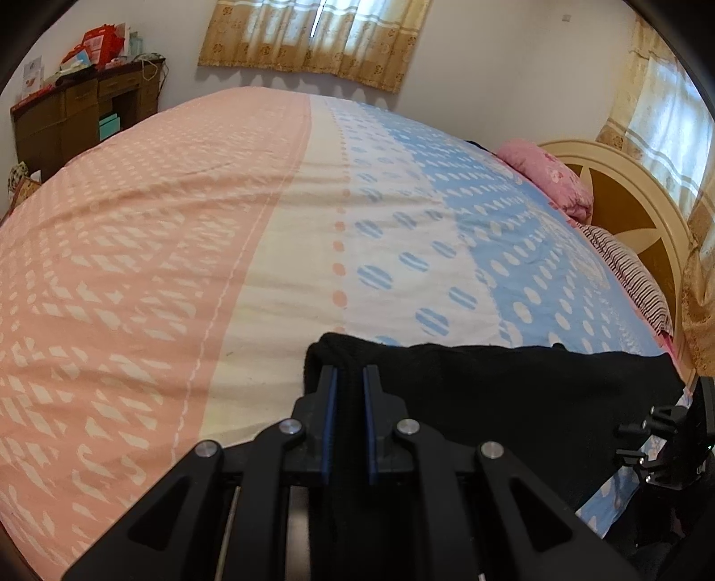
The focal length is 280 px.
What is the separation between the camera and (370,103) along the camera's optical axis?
171.3 centimetres

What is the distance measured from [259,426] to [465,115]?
257.0cm

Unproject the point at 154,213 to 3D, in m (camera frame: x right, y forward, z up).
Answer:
(-0.164, 0.179, 0.078)

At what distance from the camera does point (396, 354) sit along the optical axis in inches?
5.72

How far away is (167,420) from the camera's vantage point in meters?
0.09

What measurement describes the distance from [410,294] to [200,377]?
0.16m

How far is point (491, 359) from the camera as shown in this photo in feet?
0.54

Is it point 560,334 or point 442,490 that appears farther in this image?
point 560,334

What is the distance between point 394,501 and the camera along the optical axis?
0.285ft

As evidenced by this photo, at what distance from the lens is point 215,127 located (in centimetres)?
37.1

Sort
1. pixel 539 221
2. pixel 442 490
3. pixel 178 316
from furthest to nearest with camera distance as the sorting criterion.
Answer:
pixel 539 221 > pixel 178 316 > pixel 442 490

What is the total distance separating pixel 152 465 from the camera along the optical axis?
7.7 centimetres

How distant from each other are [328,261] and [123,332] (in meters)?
0.15

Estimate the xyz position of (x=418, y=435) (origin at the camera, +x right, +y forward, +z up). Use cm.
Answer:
(2.1, 7.3, -3.9)

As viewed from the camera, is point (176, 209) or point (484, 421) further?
point (176, 209)

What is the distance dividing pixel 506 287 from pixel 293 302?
244 mm

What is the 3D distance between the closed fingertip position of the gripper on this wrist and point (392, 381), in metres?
0.02

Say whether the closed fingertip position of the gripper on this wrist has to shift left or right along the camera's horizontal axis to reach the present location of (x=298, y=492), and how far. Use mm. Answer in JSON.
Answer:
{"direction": "left", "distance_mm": 21}

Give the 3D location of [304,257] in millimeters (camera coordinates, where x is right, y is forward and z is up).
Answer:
(-34, 202, 36)

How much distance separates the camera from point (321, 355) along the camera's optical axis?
0.13 meters

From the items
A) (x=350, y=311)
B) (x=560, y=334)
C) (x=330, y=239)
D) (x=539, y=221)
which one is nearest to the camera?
(x=350, y=311)

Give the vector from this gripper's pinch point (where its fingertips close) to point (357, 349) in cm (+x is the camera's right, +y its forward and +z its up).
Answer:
(0.5, 1.0, 1.2)

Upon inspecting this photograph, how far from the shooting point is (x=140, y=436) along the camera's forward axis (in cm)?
8.2

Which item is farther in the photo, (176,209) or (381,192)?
(381,192)

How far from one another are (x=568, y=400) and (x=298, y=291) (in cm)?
24.0

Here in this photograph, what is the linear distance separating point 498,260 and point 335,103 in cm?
99.3

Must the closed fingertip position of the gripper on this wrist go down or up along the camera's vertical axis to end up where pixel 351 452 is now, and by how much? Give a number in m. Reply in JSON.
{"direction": "down", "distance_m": 0.025}
